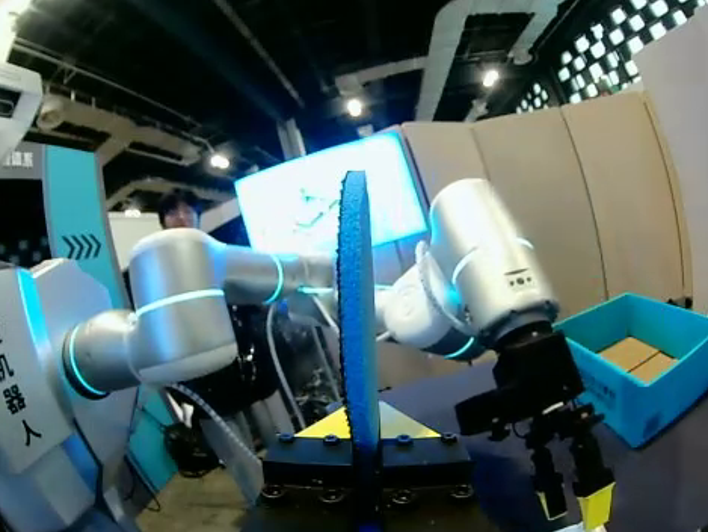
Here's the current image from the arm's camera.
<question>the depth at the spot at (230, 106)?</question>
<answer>approximately 4.3 m</answer>
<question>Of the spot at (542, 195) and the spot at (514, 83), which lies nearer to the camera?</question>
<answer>the spot at (542, 195)</answer>
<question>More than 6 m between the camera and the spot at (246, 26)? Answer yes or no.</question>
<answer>no</answer>
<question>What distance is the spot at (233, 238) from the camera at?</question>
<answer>approximately 2.3 m</answer>
